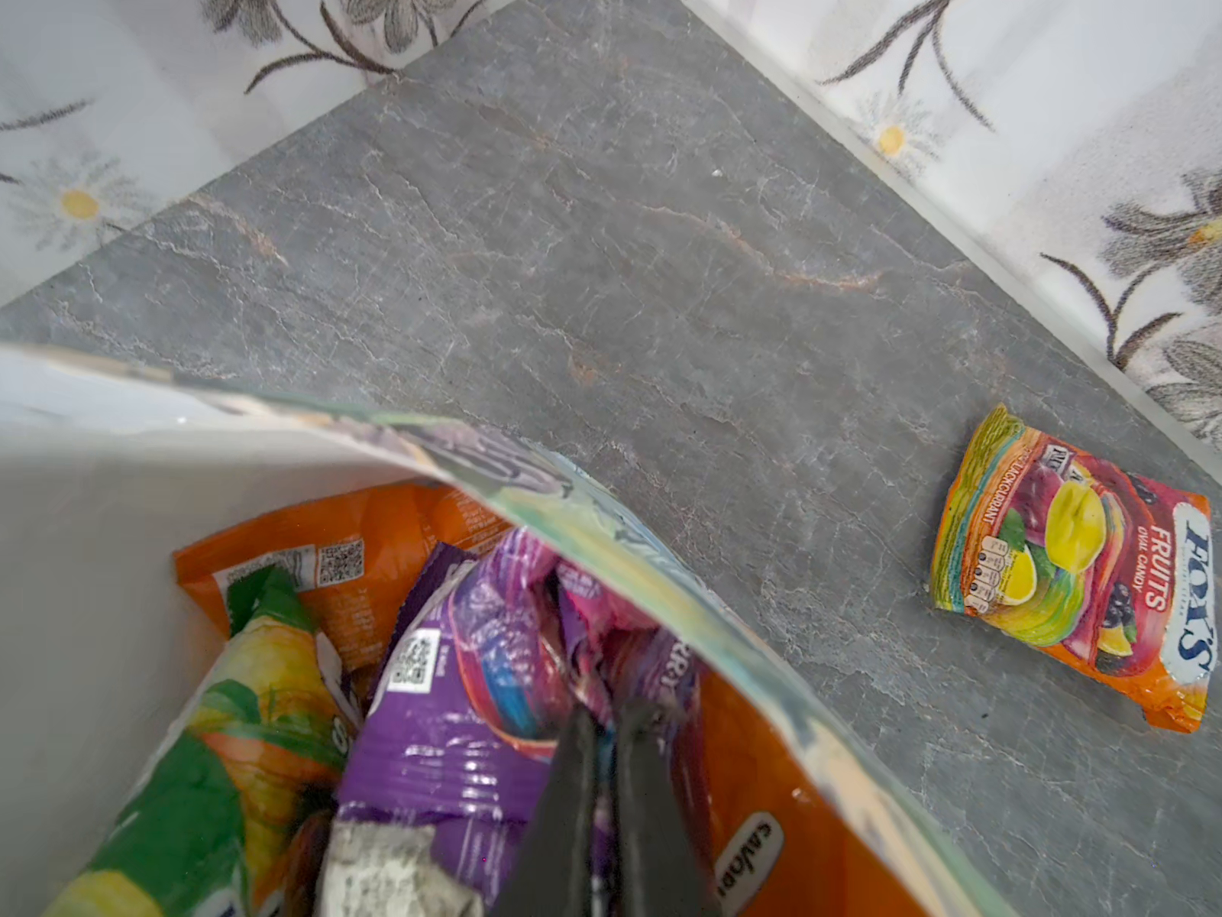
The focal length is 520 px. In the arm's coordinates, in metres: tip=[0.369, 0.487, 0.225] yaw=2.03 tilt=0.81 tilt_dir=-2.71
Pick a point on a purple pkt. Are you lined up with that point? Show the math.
Purple pkt: pixel (454, 754)
Spot straight below the gripper: (600, 739)
Gap right in the picture ≈ -0.027 m
Gap up in the picture ≈ -0.002 m
Picture right, in the arm's axes = (cos(yaw), sin(yaw)) = (cos(2.03), sin(2.03)) = (-0.443, 0.896)
Picture up, in the arm's axes = (-sin(yaw), cos(yaw)) = (-0.896, -0.443)
Move = gap right · picture right + gap up · picture up = -0.027 · (-0.443, 0.896) + (-0.002) · (-0.896, -0.443) = (0.014, -0.023) m
Target = tip + move = (0.369, 0.487) + (0.014, -0.023) = (0.383, 0.464) m
Length of the move = √(0.014² + (-0.023)²) = 0.027 m
Lined up (within 0.02 m)? 0.027 ≥ 0.02, so no
